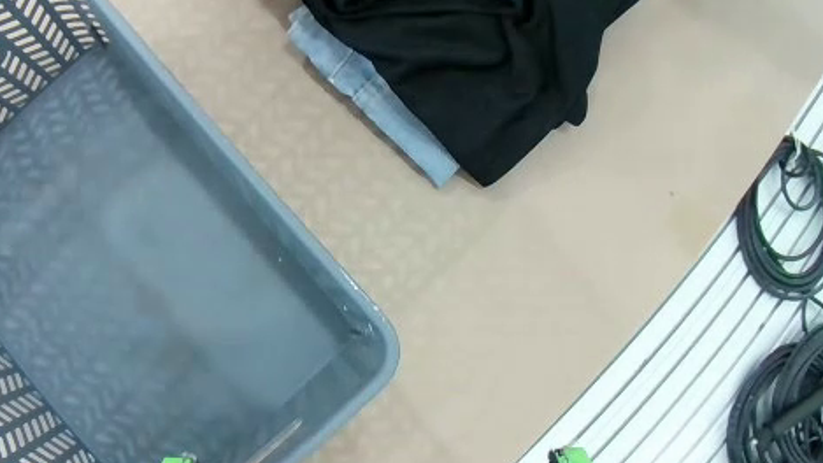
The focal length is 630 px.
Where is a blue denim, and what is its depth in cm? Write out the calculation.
Location: (339, 64)
Opposite edges: (291, 13), (453, 174)
Span in pixels = √((453 - 291)² + (174 - 13)²) = 228 px
Physical span ≈ 15.6 cm
Depth = focal length × physical span / span in pixels = 630 × 15.6 / 228 = 43.1 cm
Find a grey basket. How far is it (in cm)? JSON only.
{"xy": [102, 300], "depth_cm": 41.1}
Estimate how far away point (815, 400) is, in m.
0.555
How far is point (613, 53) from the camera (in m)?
0.449
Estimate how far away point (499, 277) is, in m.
0.437
